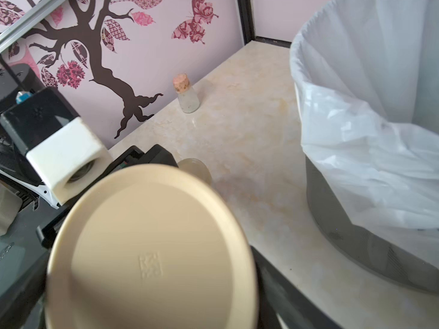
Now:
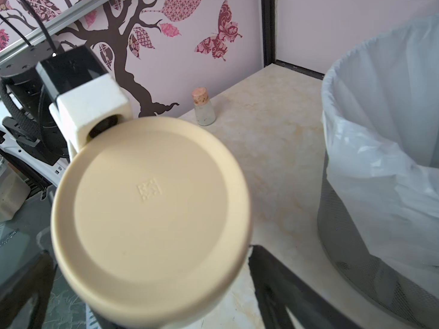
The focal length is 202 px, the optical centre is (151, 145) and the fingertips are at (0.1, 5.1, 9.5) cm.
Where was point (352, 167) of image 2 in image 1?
[324, 135]
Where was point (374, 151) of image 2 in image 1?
[343, 114]
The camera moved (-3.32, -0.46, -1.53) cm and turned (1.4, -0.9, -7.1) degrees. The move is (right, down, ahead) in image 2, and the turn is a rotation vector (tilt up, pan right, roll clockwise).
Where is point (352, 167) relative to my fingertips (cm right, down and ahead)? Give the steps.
In image 1: (324, 135)
Lens distortion: small
With the camera's turn undone = (324, 135) rotated by (-1.4, 0.9, 7.1) degrees = (329, 162)
Shift in x = 329 - 352 = -23 px
Pixels from centre = 329 - 151 = 178 px
Depth = (focal length * move right - pixels from centre * move ahead) / shift = (202 * (-3.32) - 178 * (-1.53)) / (-23) = (-670.64 - (-272.34)) / (-23) = -398.3 / (-23) = 17.3 cm
Right of the camera = (x - centre x) * depth / focal length = (352 - 151) * 17.3 / 202 = 17.2 cm
Down from the camera = (y - centre y) * depth / focal length = (167 - 145) * 17.3 / 202 = 1.9 cm
From the fingertips = (right, down, depth) - fingertips = (17.2, 1.9, 17.3) - (0.1, 5.1, 9.5) = (17.1, -3.2, 7.8) cm
Is that point where the fingertips would close? no
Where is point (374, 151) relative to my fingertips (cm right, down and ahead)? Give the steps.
In image 1: (343, 114)
Lens distortion: small
With the camera's turn undone = (343, 114) rotated by (-1.4, 0.9, 7.1) degrees = (351, 143)
Shift in x = 351 - 374 = -23 px
Pixels from centre = 351 - 151 = 200 px
Depth = (focal length * move right - pixels from centre * move ahead) / shift = (202 * (-3.32) - 200 * (-1.53)) / (-23) = (-670.64 - (-306)) / (-23) = -364.64 / (-23) = 15.9 cm
Right of the camera = (x - centre x) * depth / focal length = (374 - 151) * 15.9 / 202 = 17.6 cm
Down from the camera = (y - centre y) * depth / focal length = (151 - 145) * 15.9 / 202 = 0.5 cm
From the fingertips = (right, down, depth) - fingertips = (17.6, 0.5, 15.9) - (0.1, 5.1, 9.5) = (17.5, -4.6, 6.4) cm
Is that point where the fingertips would close? no
